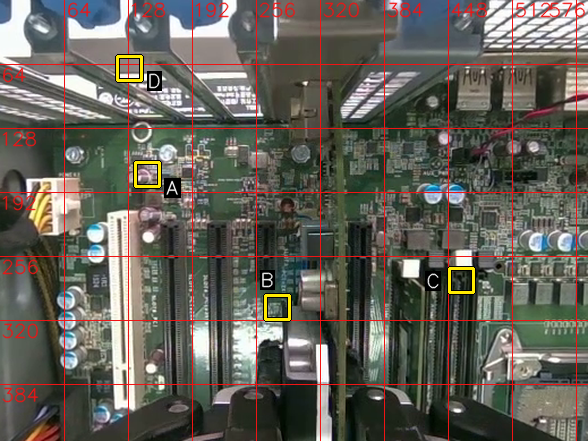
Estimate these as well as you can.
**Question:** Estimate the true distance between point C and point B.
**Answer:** 8.1 cm

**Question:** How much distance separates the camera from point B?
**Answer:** 20.1 cm

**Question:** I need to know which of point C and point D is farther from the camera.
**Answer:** Point C

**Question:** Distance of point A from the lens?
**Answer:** 19.4 cm

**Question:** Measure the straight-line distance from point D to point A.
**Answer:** 9.6 cm

